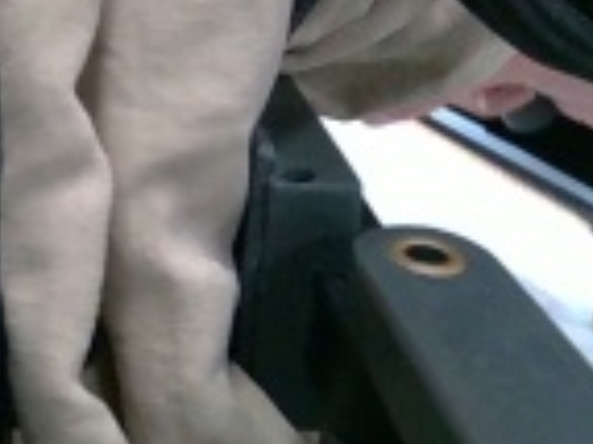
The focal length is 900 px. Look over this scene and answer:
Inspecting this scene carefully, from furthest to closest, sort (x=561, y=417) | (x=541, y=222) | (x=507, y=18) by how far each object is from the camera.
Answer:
(x=541, y=222)
(x=507, y=18)
(x=561, y=417)

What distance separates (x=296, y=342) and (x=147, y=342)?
0.015 m

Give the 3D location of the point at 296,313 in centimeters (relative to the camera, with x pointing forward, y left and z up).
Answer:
(8.7, 0.0, -0.8)

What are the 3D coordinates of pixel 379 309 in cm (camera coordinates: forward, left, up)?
(7.6, -0.6, -0.7)

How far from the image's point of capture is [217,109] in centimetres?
8.0

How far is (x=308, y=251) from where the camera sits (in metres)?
0.085

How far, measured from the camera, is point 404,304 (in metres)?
0.076

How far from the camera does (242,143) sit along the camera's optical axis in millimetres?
83

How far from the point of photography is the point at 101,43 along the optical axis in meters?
0.078

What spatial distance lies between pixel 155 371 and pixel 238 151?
21 mm

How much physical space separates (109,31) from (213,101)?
0.037ft

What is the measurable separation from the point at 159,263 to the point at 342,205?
18 millimetres

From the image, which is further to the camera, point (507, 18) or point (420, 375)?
point (507, 18)

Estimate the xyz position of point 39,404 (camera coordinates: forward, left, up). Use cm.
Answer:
(7.3, 2.1, -1.5)

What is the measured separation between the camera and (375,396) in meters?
0.081

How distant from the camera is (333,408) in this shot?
86 mm

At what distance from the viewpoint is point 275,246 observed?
0.276 feet

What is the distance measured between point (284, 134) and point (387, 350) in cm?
2.6

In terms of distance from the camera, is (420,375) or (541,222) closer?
(420,375)

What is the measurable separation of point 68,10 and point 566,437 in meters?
0.048

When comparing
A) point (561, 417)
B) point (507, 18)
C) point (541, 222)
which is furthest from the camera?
point (541, 222)

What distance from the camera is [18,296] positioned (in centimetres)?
7.3
